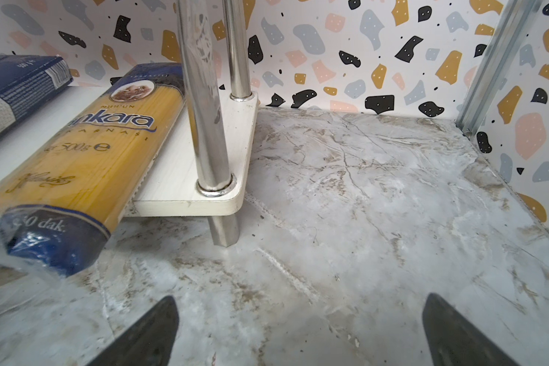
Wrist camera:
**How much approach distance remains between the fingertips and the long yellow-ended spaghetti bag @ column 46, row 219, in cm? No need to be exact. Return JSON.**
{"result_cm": 4}

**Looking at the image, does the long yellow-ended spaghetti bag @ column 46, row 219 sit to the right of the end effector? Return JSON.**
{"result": false}

